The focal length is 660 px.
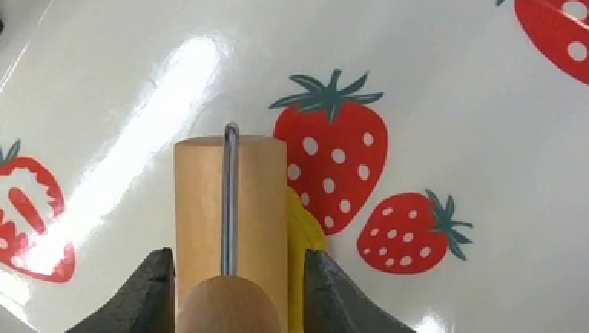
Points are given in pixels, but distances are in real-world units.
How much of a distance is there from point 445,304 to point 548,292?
0.128 feet

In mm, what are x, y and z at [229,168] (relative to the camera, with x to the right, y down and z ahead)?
(-21, 1, 209)

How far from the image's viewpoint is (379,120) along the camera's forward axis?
267 mm

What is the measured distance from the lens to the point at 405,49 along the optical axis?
0.877 ft

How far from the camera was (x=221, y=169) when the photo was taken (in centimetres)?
21.2

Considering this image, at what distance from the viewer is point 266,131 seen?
0.891 ft

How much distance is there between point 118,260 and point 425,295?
0.13m

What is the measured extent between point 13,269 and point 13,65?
8.9cm

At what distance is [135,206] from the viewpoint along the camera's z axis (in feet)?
0.90

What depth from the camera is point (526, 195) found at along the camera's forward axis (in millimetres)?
262

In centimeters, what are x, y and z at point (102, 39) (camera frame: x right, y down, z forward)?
(-8.2, -5.4, 27.8)

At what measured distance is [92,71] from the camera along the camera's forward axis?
27.8 centimetres

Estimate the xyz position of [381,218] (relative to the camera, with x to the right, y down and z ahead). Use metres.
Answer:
(0.034, 0.021, 0.266)

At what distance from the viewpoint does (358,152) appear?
10.54 inches

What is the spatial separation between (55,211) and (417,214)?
15.2 centimetres

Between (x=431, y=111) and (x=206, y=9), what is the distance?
0.10 m

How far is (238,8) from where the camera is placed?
0.898 ft

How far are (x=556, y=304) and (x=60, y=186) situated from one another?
20.7 cm
